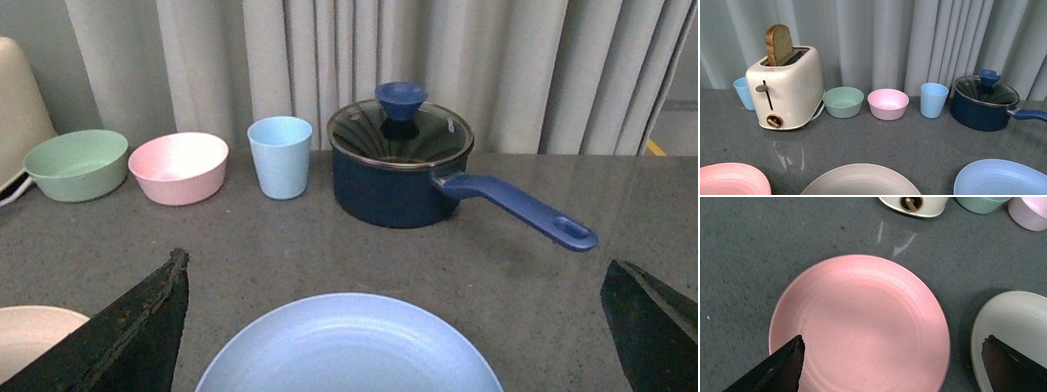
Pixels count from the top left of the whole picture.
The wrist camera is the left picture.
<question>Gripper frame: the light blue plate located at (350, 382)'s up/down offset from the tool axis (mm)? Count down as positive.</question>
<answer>+271</answer>
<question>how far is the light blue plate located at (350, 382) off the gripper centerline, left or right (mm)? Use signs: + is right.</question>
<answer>-9</answer>
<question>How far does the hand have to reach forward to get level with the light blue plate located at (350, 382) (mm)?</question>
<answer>172</answer>
